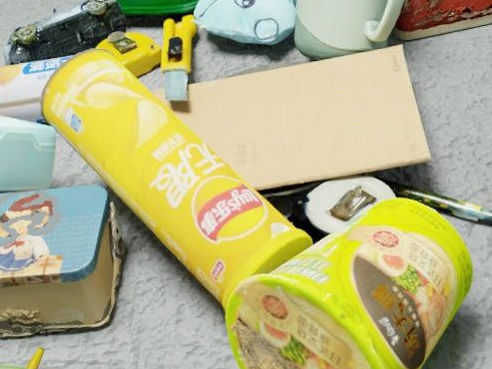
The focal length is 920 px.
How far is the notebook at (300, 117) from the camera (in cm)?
70.9
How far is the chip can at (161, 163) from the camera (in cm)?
62.3
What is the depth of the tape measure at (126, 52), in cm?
85.4
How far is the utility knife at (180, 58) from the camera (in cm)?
82.3
